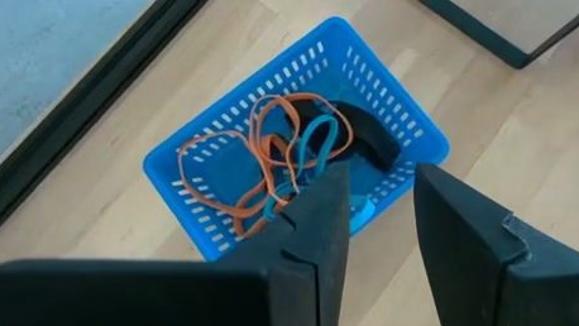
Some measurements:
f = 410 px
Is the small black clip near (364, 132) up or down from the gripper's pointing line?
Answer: down
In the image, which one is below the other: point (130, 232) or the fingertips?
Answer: point (130, 232)
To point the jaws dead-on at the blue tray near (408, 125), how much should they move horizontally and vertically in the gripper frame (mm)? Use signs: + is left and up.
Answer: [-32, -45]
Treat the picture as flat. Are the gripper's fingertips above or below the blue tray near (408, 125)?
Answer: below
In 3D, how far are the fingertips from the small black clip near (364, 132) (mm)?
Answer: 169
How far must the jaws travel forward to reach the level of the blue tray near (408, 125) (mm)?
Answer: 151
